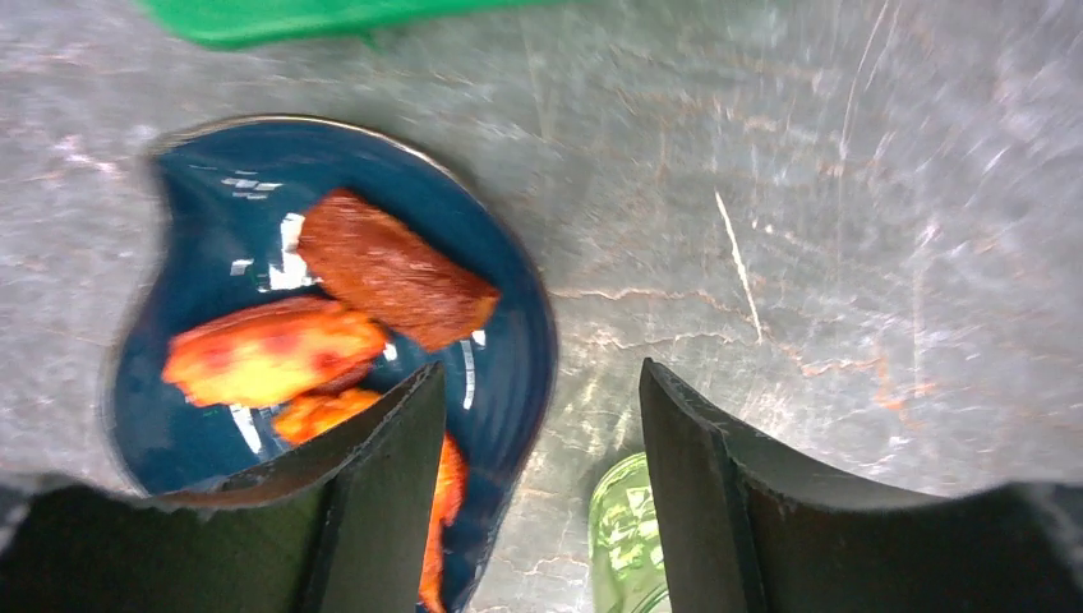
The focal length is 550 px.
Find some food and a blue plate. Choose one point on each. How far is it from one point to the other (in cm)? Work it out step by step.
Food: pixel (381, 271), depth ~ 19.2 cm
Blue plate: pixel (245, 169), depth ~ 18.3 cm
Difference in the image plane ~ 5.4 cm
Depth difference = 19.2 - 18.3 = 0.9 cm
Distance = sqrt(difference in the image plane**2 + depth difference**2) = sqrt(5.4**2 + 0.9**2) = 5.5 cm
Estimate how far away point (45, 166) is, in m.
0.196
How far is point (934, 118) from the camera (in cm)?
23.3
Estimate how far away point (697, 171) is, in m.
0.225
